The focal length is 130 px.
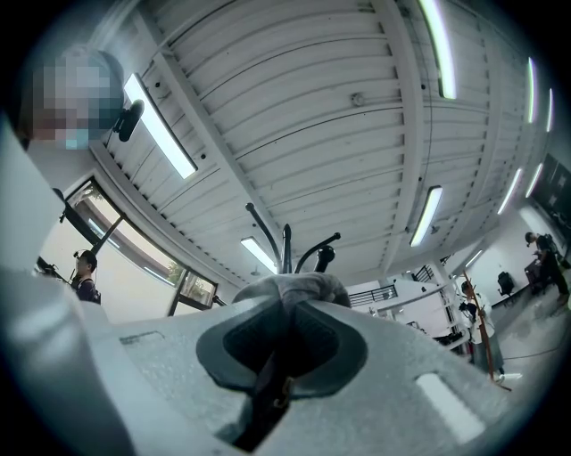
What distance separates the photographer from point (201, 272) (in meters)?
2.657

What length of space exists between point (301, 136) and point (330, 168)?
47.0 centimetres

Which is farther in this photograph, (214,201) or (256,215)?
(214,201)

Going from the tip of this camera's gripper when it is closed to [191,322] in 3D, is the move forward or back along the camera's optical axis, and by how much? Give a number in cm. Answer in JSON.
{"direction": "back", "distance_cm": 4.9}

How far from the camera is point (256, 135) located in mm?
1138

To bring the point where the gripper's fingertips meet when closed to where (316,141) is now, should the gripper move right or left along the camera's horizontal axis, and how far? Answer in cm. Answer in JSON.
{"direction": "right", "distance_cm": 29.1}

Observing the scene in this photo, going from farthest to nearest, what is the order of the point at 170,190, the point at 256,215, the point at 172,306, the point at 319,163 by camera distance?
the point at 172,306 > the point at 170,190 > the point at 319,163 > the point at 256,215

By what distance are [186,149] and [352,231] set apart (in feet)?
8.402

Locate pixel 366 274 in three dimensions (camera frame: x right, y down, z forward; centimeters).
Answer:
(200.9, 113.3, 303.8)

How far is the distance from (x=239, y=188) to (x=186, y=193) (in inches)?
37.34

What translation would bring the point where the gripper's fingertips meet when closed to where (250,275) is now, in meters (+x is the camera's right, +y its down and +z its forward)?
(-0.950, 1.116, 3.178)

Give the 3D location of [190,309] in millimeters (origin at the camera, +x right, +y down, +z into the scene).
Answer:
(-2058, 1684, 2233)

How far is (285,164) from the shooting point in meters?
1.351

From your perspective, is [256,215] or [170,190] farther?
[170,190]

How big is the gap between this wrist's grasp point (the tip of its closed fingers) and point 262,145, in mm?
1448

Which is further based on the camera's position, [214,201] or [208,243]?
[208,243]

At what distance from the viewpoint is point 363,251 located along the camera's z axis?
246.6 cm

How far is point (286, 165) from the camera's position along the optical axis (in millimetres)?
1355

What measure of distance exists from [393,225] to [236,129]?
2610 mm

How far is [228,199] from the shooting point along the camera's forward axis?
1.670 meters

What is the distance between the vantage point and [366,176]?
4.575 feet

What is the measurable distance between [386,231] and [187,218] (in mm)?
3415

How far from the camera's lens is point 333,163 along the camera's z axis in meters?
1.319

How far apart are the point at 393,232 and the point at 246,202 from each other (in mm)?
2408

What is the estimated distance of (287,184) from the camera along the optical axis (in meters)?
1.532

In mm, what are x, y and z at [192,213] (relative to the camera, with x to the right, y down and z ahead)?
(-1508, -273, 1855)

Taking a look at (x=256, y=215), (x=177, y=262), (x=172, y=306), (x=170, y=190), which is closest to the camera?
(x=256, y=215)
